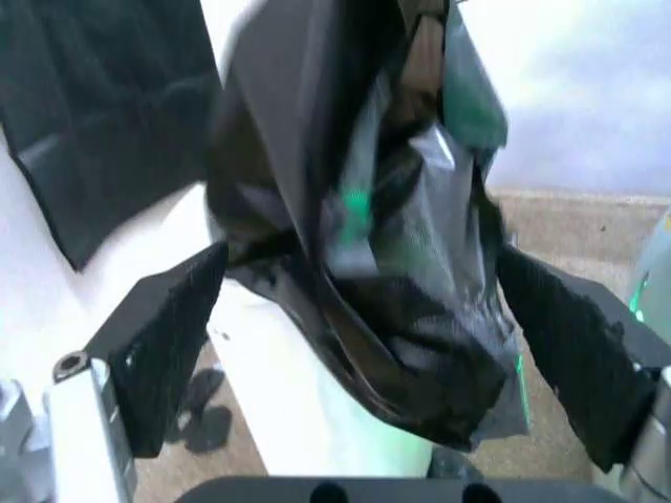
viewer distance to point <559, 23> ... 24.7 inches.
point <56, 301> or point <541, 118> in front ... Point <56, 301>.
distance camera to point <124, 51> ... 17.4 inches.
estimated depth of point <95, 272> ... 18.3 inches.
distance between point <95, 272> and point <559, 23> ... 33.2 inches.
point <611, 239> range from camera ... 23.9 inches.
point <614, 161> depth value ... 26.4 inches.
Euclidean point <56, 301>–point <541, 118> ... 34.6 inches.
